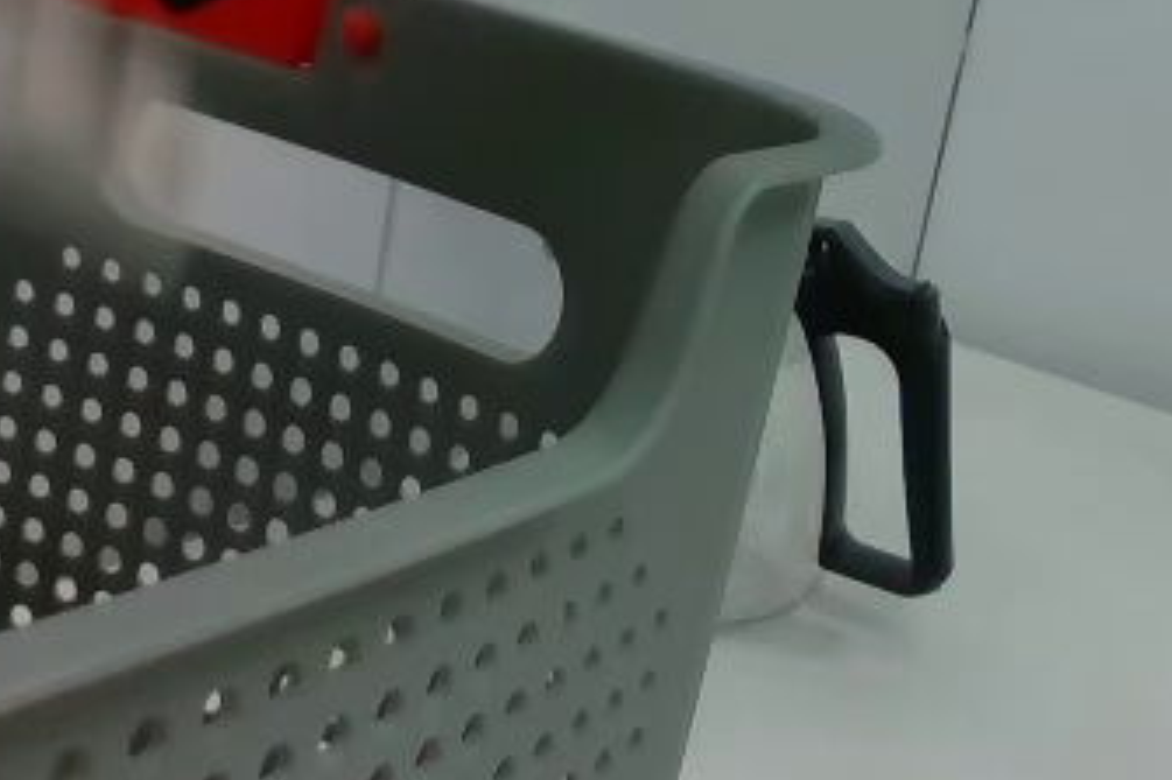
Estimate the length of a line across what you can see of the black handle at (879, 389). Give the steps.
Real size ≈ 10.5 cm
Opposite edges: (867, 239), (897, 591)
Apparent size = sqrt((897 - 867)^2 + (591 - 239)^2) = 353 px
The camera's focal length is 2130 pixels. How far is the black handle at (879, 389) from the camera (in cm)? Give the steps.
Depth = focal length * real size / apparent size = 2130 * 10.5 / 353 = 63.4 cm
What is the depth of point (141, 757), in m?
0.217
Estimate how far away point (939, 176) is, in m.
0.968
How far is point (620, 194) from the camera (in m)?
0.376
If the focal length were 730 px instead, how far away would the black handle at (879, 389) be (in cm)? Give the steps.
Depth = focal length * real size / apparent size = 730 * 10.5 / 353 = 21.7 cm
